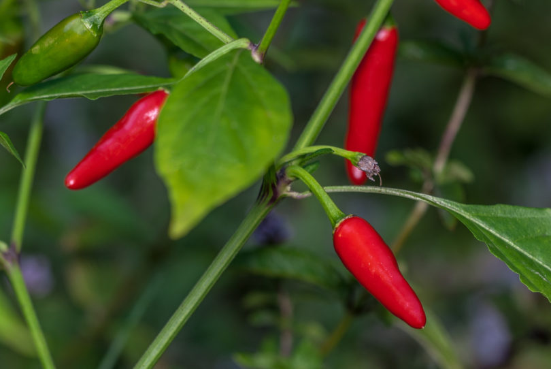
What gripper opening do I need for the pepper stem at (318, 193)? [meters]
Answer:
0.002 meters
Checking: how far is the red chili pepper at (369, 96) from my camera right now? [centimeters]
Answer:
27.4 centimeters
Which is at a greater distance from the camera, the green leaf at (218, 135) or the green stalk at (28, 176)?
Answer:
The green stalk
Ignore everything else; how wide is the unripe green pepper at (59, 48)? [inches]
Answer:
0.4 inches
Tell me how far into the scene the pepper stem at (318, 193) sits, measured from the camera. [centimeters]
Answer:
22.0 centimeters
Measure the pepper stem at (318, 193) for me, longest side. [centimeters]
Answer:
1.7 centimeters
